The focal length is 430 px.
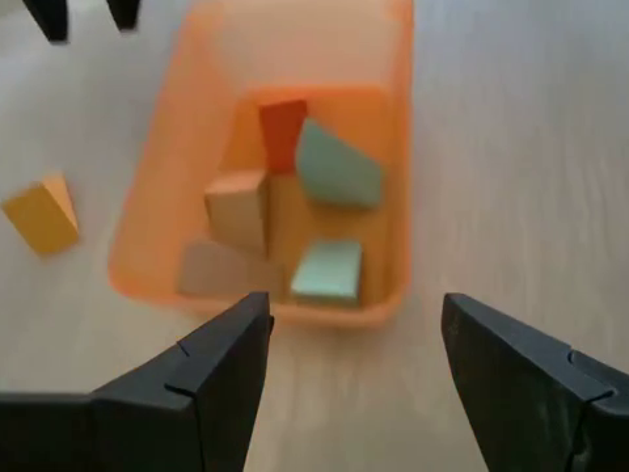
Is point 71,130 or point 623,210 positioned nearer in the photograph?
point 623,210

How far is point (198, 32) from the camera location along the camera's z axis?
0.25 m

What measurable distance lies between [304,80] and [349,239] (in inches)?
4.65

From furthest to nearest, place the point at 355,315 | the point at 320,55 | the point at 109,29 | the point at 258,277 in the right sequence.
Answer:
the point at 109,29, the point at 320,55, the point at 258,277, the point at 355,315

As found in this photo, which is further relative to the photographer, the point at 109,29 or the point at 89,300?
the point at 109,29

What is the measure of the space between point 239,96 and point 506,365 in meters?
0.27

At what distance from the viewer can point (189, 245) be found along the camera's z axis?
20.7 centimetres

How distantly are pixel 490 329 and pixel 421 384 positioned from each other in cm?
14.0

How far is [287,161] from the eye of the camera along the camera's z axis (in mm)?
263

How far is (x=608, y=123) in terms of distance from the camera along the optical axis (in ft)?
0.84

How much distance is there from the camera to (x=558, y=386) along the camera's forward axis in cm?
6.2

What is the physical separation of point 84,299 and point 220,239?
9.4cm

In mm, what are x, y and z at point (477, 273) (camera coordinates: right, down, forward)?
(87, 20, 228)

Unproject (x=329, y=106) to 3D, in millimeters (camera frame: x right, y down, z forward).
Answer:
(10, -86, 284)

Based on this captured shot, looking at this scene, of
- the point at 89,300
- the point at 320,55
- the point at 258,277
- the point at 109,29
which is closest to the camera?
the point at 258,277

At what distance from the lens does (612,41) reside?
11.07 inches

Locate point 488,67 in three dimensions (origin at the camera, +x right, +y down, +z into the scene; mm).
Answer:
(115, -112, 285)

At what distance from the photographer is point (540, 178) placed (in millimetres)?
246

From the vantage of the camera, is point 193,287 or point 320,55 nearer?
point 193,287

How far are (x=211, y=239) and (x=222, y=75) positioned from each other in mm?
116

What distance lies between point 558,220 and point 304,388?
16.5cm

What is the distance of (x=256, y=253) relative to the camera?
0.789 feet

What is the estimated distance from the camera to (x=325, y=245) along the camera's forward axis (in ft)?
0.78
